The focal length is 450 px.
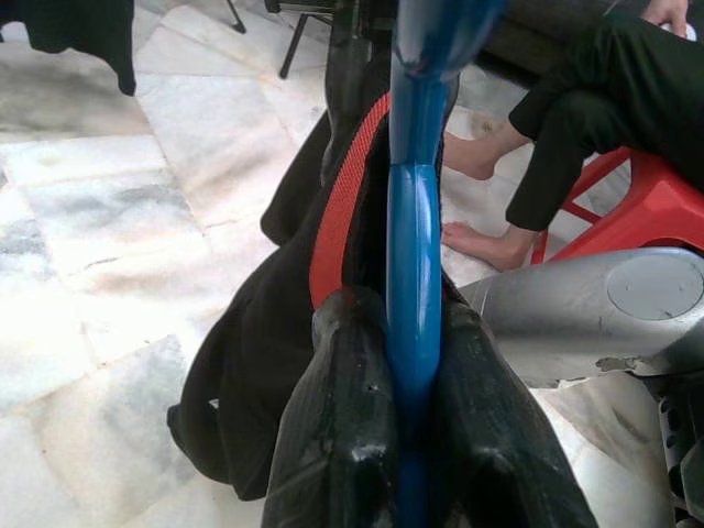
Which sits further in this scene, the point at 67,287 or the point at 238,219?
the point at 238,219

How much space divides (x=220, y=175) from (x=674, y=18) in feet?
3.297

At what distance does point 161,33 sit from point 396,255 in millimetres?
1452

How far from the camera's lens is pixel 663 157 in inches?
34.00

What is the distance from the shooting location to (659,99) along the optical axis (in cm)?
79.6

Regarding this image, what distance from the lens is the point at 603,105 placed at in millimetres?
837

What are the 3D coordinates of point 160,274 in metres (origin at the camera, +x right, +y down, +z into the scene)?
(-0.392, 0.017, 0.894)

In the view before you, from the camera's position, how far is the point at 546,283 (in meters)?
0.307

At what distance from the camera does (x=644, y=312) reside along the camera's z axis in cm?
26.1

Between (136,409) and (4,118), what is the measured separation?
73.0cm

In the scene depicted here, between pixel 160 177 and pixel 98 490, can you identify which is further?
pixel 160 177

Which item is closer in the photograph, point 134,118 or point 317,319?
point 317,319

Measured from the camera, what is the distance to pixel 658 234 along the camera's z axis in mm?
865

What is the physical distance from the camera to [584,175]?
110.1 cm

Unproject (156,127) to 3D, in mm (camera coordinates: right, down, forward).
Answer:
(-480, -338, 1073)

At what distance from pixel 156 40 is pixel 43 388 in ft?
3.174

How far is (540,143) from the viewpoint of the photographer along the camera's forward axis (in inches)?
35.95

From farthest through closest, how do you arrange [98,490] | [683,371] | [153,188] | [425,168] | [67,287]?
[153,188] → [67,287] → [98,490] → [683,371] → [425,168]

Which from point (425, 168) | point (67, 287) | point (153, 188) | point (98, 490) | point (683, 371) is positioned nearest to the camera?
point (425, 168)

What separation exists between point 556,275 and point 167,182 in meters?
0.920

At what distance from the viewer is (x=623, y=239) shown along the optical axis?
89.7 cm

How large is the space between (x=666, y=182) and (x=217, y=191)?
937 mm

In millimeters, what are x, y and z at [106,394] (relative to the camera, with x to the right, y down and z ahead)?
(-425, 220, 758)
